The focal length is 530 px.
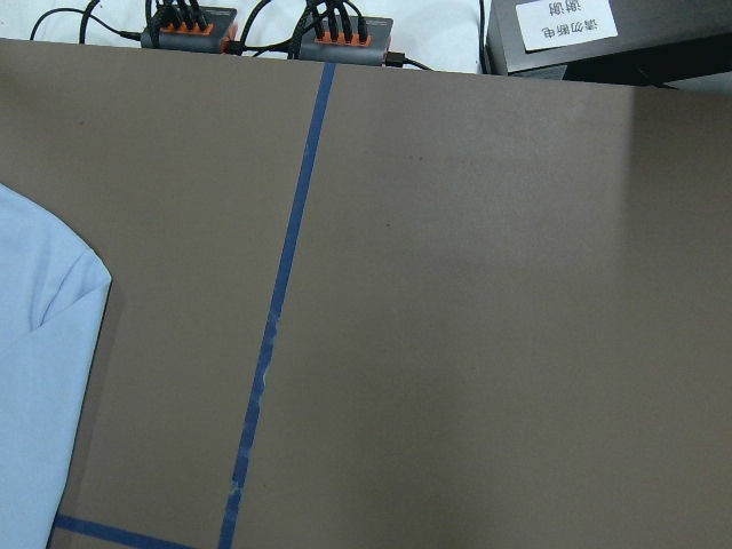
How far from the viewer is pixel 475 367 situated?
384 mm

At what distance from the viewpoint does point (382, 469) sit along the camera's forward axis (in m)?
0.377

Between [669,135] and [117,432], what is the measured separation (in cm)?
48.2

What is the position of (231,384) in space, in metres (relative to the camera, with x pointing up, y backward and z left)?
(-0.086, -0.405, 0.104)

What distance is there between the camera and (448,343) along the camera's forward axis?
390 mm

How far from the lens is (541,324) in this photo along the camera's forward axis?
38.5cm

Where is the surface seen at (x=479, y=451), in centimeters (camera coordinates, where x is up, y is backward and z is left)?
(-12.5, -37.1, -7.9)

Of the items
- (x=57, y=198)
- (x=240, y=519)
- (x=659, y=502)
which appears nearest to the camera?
(x=659, y=502)

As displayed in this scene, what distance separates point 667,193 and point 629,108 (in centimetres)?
7.4

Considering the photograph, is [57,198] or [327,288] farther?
[57,198]

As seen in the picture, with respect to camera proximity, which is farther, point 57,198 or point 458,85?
point 57,198

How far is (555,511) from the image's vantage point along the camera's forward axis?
357mm

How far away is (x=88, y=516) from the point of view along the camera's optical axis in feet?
1.305

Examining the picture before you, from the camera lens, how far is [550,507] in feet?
1.173

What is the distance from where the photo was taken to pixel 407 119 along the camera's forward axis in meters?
0.433

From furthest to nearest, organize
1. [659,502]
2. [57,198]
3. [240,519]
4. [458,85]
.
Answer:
1. [57,198]
2. [458,85]
3. [240,519]
4. [659,502]

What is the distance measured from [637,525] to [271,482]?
0.825 feet

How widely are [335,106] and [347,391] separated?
9.20 inches

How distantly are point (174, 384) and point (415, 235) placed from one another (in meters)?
0.221

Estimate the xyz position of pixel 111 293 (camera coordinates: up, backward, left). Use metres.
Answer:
(-0.017, -0.437, 0.211)

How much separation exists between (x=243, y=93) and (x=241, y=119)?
0.025 m

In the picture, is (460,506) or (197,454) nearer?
(460,506)

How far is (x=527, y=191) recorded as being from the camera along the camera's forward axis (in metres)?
0.407
